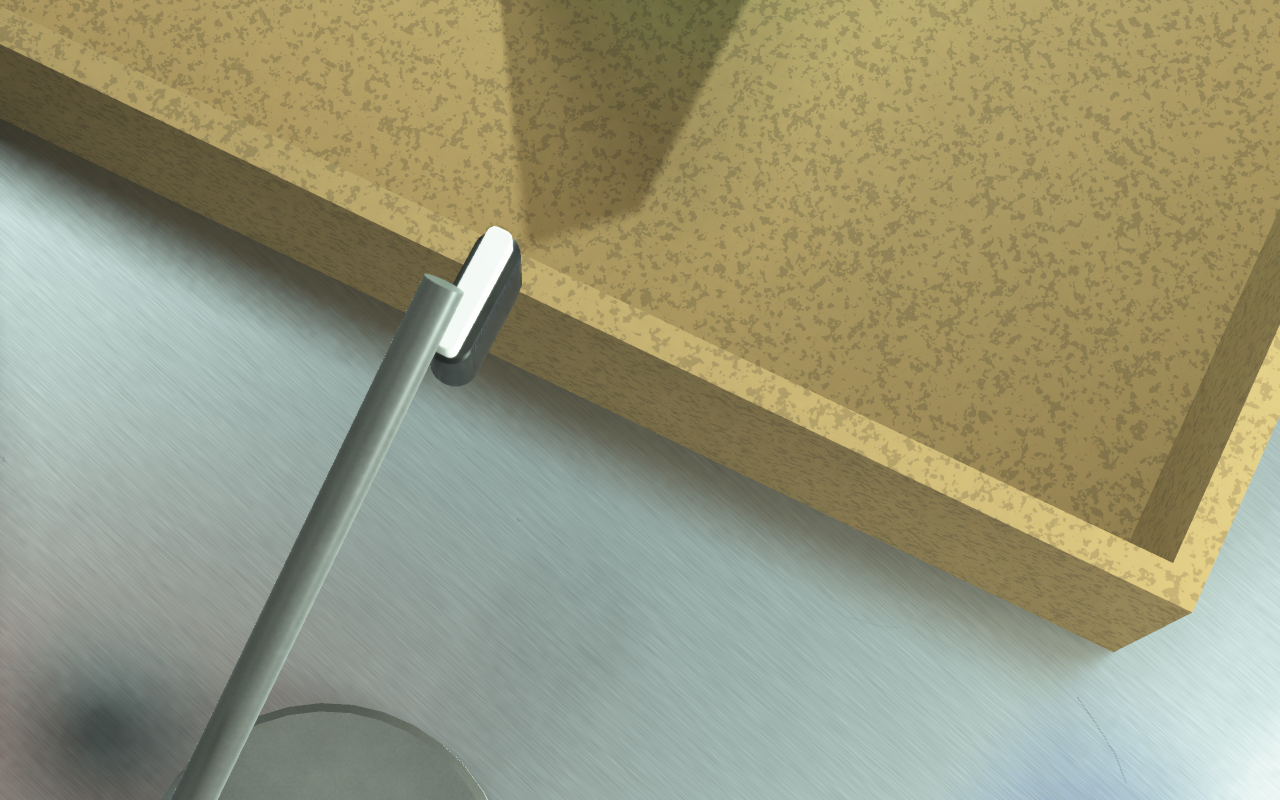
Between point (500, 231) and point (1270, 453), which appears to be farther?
point (1270, 453)

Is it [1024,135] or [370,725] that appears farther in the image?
[1024,135]

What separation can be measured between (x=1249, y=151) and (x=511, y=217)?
264 mm

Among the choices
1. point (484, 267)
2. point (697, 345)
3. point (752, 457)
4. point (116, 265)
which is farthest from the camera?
point (116, 265)

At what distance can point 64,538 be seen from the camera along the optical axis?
2.717 feet

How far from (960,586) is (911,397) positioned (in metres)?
0.07

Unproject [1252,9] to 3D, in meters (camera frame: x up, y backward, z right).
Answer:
(0.141, -0.863, 0.221)

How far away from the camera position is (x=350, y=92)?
0.86 m

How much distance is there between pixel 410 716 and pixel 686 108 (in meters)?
0.24

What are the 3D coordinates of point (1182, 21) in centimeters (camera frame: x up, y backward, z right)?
(13.6, -86.3, 19.5)

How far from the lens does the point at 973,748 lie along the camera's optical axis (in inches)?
32.03

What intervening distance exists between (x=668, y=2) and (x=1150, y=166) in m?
0.18

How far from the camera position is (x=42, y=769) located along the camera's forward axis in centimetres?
81.2

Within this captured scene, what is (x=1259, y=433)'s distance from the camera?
0.71m

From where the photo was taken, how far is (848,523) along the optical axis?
0.83 m

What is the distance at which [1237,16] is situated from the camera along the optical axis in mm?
863

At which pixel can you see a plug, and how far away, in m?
(479, 306), 0.510 m

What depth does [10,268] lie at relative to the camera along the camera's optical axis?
2.781 feet
